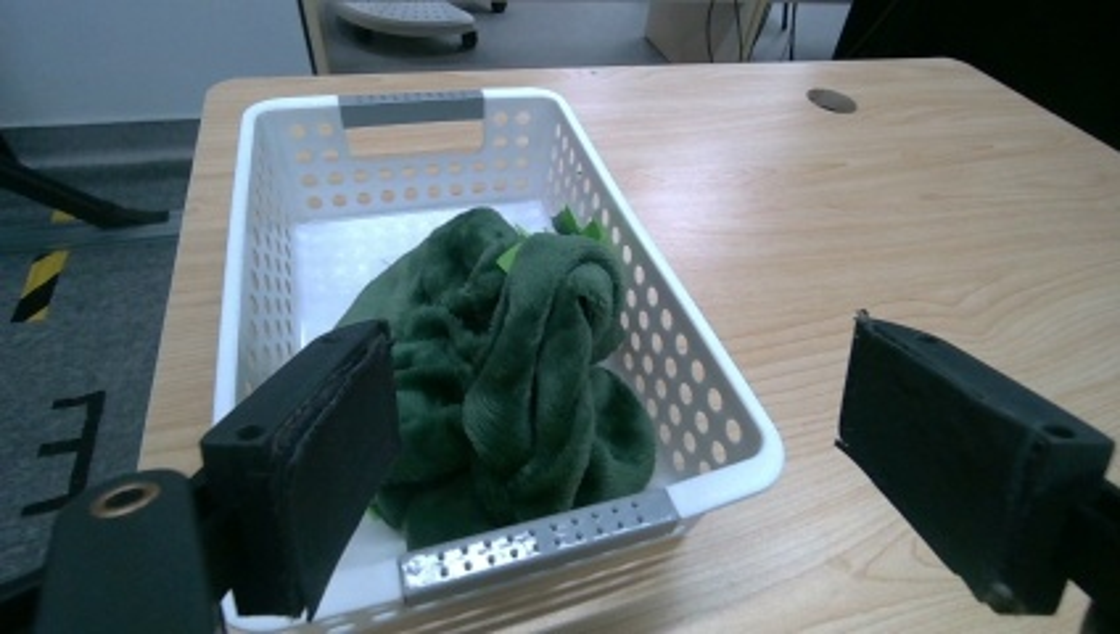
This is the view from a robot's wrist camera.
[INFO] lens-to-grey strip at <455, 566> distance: 15.4 cm
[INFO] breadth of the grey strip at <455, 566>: 1.4 cm
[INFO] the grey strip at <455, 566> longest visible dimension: 7.9 cm
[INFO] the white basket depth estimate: 34.4 cm
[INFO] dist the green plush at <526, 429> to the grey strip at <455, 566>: 5.2 cm
